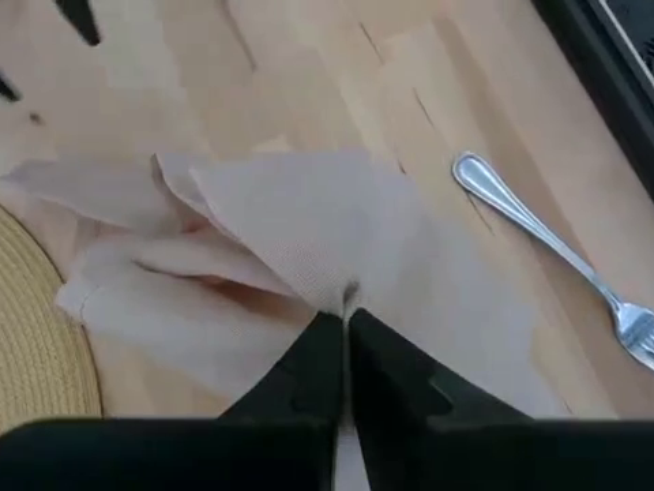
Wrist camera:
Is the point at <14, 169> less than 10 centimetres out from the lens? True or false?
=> False.
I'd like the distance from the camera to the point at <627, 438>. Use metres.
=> 0.035
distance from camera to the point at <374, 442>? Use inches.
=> 3.1
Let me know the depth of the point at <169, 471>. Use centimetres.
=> 3.4
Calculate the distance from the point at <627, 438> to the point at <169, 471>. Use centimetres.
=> 3.6
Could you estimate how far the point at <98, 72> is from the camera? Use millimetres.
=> 270
